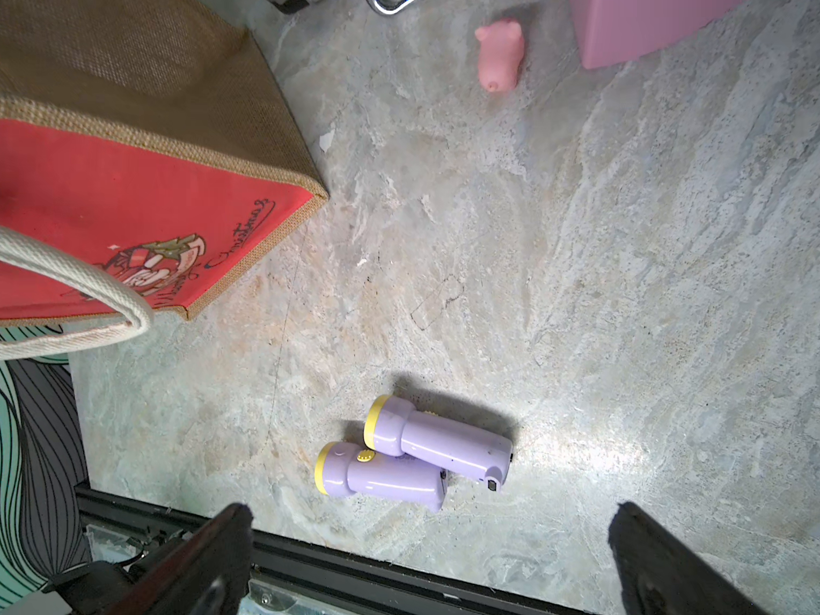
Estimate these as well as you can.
From the hand's current position, the lilac flashlight @ (454, 446) is to the right.
The approach depth from the fingertips to the lilac flashlight @ (454, 446) is about fifteen centimetres.
